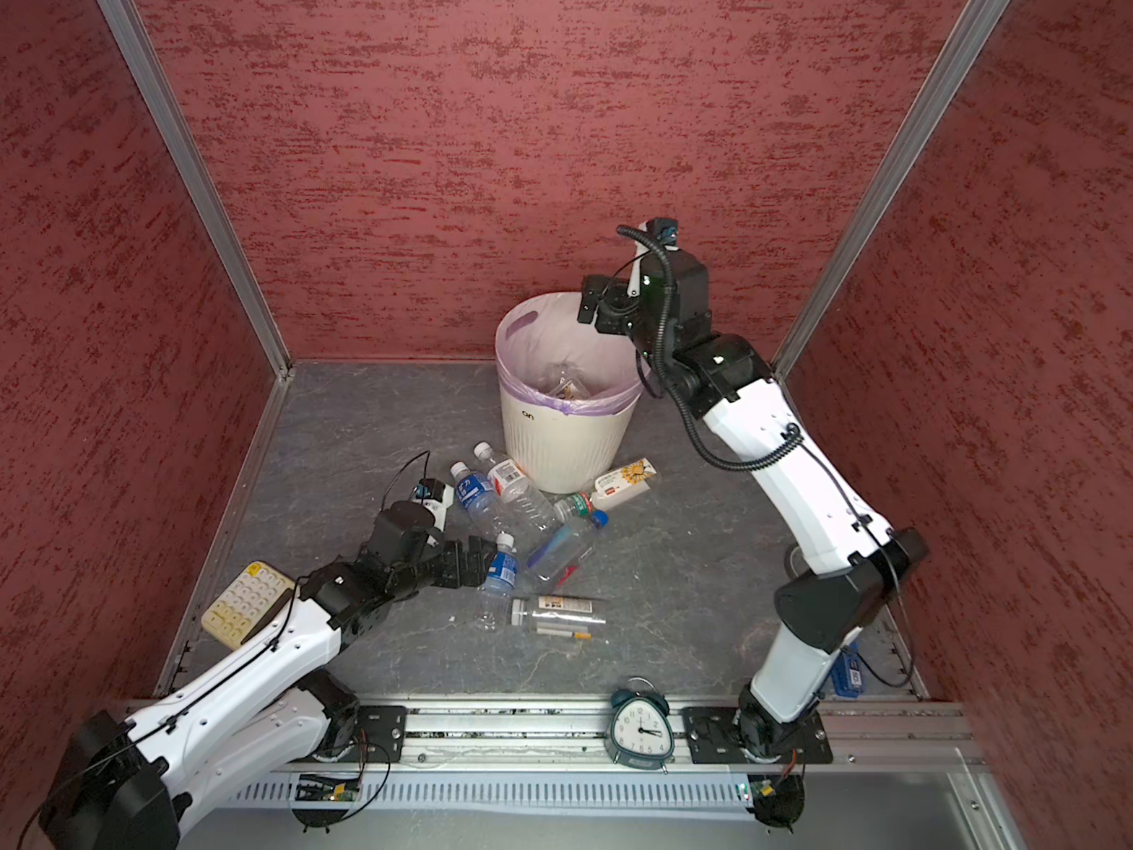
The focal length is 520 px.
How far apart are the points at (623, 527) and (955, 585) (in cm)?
50.0
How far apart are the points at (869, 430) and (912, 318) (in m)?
0.220
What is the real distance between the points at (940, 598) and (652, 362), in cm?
66.0
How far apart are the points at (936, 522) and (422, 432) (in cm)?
91.6
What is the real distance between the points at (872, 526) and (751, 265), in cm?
74.9
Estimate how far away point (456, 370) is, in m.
1.238
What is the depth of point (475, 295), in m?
1.121
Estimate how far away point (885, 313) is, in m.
0.933
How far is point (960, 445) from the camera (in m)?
0.781
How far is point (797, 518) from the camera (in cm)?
48.3
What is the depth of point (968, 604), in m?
0.766
